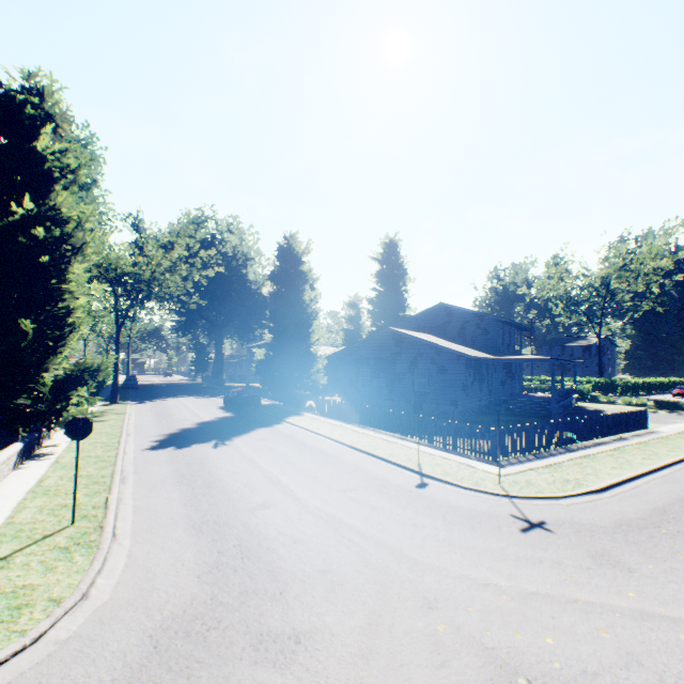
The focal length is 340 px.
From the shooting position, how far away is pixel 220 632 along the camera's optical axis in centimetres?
465

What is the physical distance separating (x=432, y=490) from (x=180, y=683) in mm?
7774

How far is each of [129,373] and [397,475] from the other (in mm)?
77654

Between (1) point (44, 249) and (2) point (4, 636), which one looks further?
(1) point (44, 249)

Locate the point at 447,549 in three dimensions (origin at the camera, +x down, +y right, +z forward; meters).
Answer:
(4.15, 2.10, 6.82)

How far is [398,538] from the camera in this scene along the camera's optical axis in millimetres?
7266

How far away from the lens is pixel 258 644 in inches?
175

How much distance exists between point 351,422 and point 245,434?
22.0 feet

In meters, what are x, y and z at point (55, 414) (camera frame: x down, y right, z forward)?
(2.88, -11.47, 13.66)

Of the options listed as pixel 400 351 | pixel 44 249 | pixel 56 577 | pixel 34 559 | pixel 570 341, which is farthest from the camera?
pixel 570 341

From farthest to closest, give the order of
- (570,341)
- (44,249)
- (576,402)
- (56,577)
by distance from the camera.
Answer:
(570,341) → (576,402) → (44,249) → (56,577)

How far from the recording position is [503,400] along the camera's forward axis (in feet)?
35.5

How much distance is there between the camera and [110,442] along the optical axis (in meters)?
15.2

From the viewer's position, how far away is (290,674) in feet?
13.2

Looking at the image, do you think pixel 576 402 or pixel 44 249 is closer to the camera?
pixel 44 249

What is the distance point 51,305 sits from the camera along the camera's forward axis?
14.5 m

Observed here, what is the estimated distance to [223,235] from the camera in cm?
5834

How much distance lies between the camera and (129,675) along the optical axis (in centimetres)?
398

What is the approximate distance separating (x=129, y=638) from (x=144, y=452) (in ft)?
36.1

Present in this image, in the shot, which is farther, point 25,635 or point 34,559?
point 34,559

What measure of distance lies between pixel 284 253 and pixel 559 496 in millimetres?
27169

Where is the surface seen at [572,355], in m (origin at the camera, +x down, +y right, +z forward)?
(2.85, 49.08, 72.88)

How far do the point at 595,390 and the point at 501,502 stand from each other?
5481 centimetres
